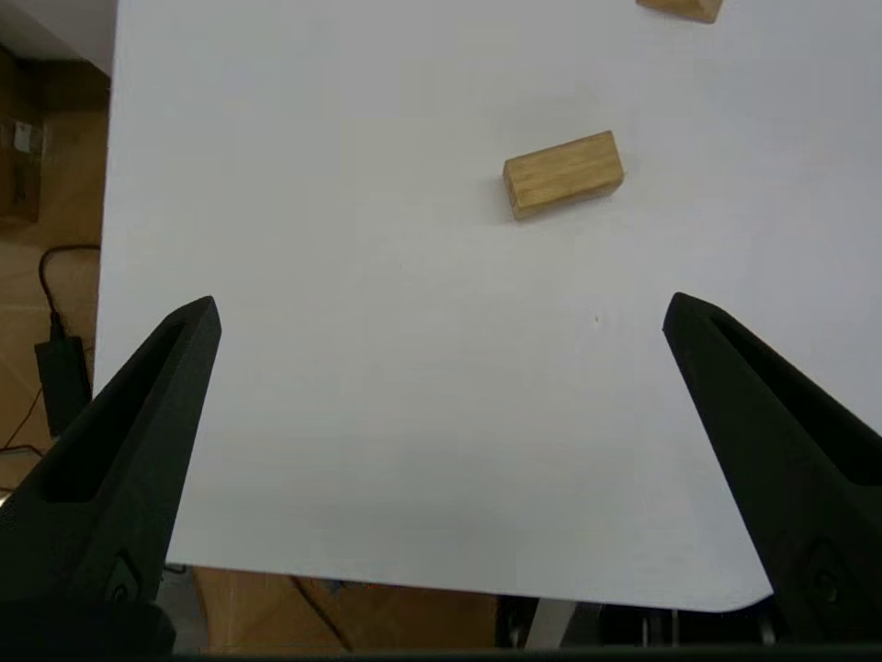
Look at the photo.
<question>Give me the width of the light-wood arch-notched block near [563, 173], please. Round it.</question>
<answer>For the light-wood arch-notched block near [563, 173], the width is 0.03 m.</answer>
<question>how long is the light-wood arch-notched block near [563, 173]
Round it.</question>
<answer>End to end, the light-wood arch-notched block near [563, 173] spans about 0.06 m.</answer>
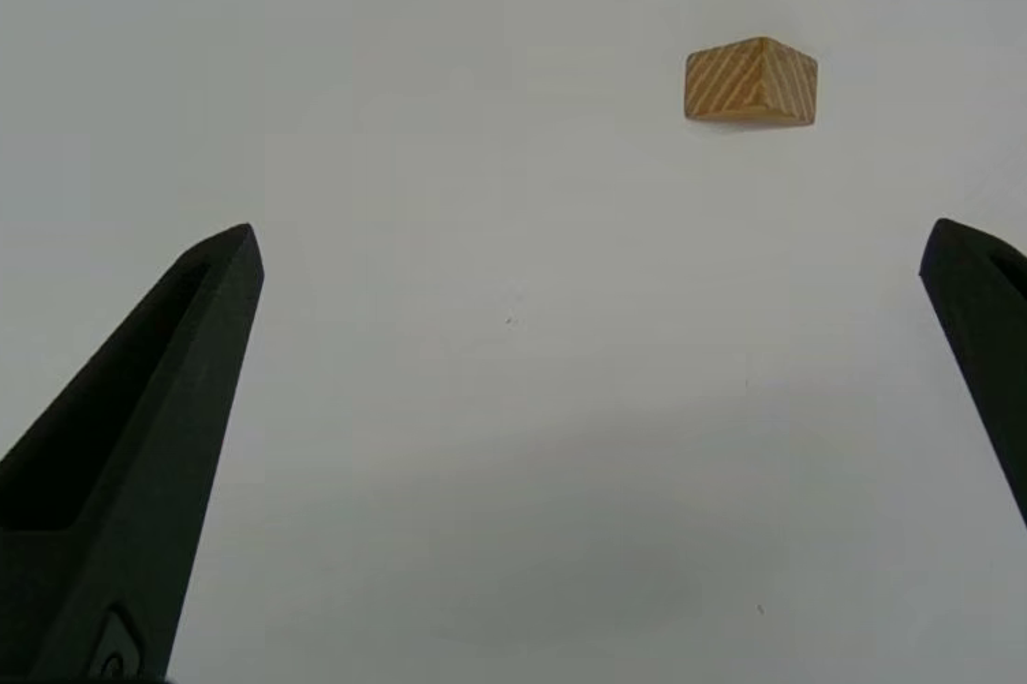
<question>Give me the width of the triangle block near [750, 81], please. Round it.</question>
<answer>For the triangle block near [750, 81], the width is 0.03 m.</answer>
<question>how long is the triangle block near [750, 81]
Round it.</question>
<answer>End to end, the triangle block near [750, 81] spans about 0.05 m.</answer>
